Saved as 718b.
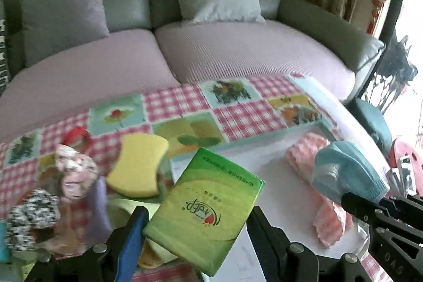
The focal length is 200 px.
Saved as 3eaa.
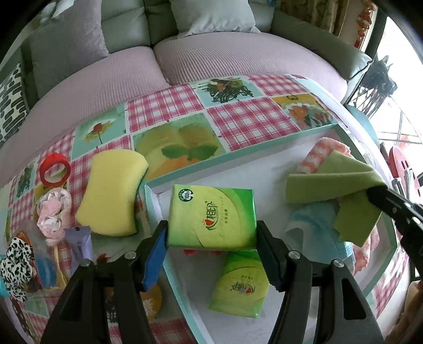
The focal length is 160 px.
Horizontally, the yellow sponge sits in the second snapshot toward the left.
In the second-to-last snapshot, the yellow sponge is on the left.
